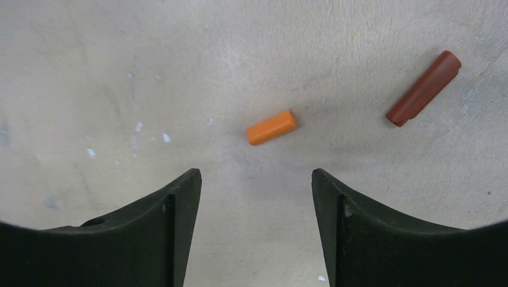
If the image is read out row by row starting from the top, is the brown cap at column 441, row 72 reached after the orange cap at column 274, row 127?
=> no
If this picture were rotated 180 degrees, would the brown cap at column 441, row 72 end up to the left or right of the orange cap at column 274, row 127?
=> left
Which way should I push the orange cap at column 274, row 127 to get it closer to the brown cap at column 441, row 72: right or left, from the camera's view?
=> right
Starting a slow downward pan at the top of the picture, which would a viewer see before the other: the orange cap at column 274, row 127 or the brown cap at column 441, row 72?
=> the brown cap
